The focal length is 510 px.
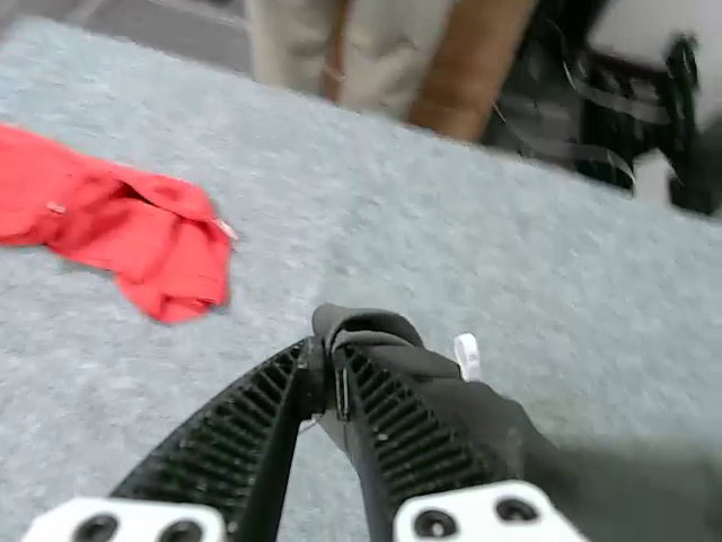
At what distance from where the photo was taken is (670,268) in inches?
17.99

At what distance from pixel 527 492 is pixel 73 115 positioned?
1.798 ft

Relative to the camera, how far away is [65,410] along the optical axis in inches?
14.51

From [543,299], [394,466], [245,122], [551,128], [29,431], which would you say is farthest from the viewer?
[551,128]

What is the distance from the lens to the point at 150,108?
512 mm

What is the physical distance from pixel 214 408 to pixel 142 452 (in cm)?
30.1

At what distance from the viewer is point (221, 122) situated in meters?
0.508

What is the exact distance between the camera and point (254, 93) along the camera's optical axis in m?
0.530

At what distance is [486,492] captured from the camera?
7.6cm

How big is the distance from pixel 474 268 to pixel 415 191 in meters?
0.093

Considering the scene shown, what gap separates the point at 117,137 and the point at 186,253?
0.517 ft

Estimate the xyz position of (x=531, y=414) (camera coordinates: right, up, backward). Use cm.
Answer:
(13.9, -11.3, -38.8)

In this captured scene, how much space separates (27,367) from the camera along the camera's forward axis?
15.03 inches

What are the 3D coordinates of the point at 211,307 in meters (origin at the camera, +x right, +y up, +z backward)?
(-0.109, -0.034, -0.412)

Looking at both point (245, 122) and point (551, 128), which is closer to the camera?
point (245, 122)

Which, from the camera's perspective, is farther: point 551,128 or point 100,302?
point 551,128

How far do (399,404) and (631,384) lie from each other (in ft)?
1.227

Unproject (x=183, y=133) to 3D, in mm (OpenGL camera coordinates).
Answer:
(-159, 127, -499)

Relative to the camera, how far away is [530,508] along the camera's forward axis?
7.4 centimetres

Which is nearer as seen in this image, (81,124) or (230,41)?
(81,124)

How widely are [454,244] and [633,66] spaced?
93.7cm

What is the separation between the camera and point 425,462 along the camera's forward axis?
8.7 centimetres

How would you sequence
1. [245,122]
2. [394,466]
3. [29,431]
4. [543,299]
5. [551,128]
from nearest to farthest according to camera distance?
1. [394,466]
2. [29,431]
3. [543,299]
4. [245,122]
5. [551,128]
